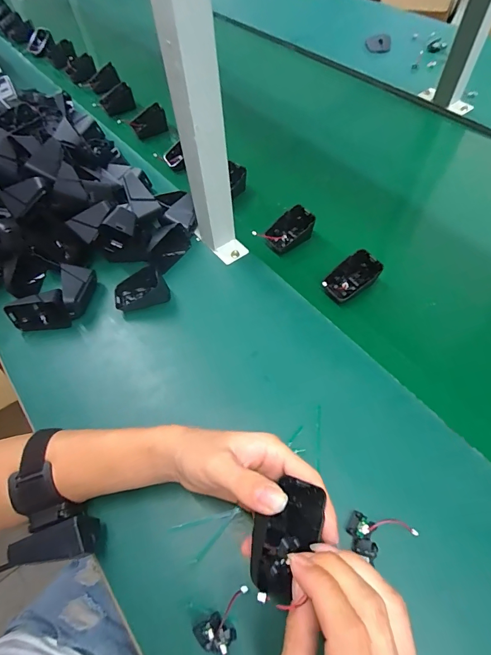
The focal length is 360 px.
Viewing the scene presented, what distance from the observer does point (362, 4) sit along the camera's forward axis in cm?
100.1

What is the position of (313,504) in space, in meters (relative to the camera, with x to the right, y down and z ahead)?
(0.050, 0.130, 0.262)

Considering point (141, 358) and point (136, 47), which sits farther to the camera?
point (136, 47)

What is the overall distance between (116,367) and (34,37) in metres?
0.952

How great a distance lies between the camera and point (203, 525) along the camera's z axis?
0.342 m

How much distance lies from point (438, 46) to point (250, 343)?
0.871 metres

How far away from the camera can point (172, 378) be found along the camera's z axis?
17.01 inches

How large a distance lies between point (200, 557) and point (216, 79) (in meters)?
0.469

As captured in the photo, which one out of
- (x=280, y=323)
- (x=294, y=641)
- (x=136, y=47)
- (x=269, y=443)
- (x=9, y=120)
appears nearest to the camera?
(x=294, y=641)

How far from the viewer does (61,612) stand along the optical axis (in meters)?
0.411

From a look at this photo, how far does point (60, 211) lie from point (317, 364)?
38.1 cm

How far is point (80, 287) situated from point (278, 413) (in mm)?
298

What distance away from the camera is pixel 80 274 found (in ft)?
1.545

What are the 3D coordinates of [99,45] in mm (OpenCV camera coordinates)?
(-679, -1310, 1706)

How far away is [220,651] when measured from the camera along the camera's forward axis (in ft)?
0.903

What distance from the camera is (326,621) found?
174 millimetres

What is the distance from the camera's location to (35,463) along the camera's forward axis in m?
0.312

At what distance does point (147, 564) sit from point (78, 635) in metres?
0.165

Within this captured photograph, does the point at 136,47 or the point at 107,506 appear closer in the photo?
the point at 107,506

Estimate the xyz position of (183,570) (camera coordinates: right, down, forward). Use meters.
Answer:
(-0.056, 0.222, 0.324)

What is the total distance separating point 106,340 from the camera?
459 millimetres

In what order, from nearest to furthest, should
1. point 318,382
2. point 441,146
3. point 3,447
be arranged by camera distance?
point 3,447
point 318,382
point 441,146

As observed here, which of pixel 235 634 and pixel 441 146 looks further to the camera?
pixel 441 146
